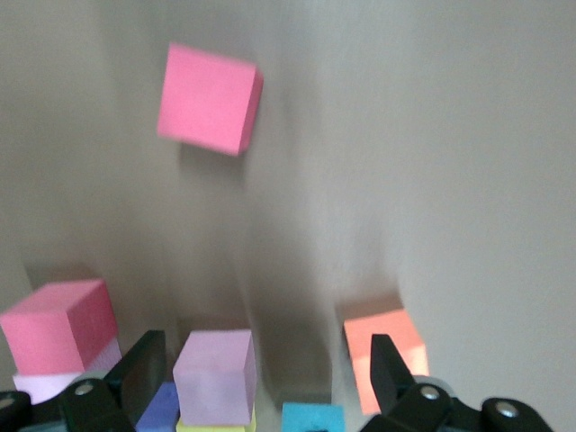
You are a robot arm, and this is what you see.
Query: Which way does the light pink block seen at <60, 328> need to move, left or right, to be horizontally centred in the photo?
Result: right
Query: Measured from the camera's view, what's the offset of the light pink block seen at <60, 328> from the carried block seen at <301, 418> in left/right, up/down and forward/back?
Result: left by 20.2 cm, then up by 9.2 cm, then back by 3.0 cm
Query: Keeping the orange block seen at <394, 323> where it is, which way must the carried block seen at <301, 418> be moved to reach it, right or left?
Result: right
Query: Which direction in the image, down or up, should the orange block seen at <394, 323> be moved toward the carried block seen at <301, 418>?
Result: down
Query: Does a forward translation of 30 cm leave the gripper's fingertips short of the point level with the orange block seen at <394, 323>? Return a boolean.
Result: false
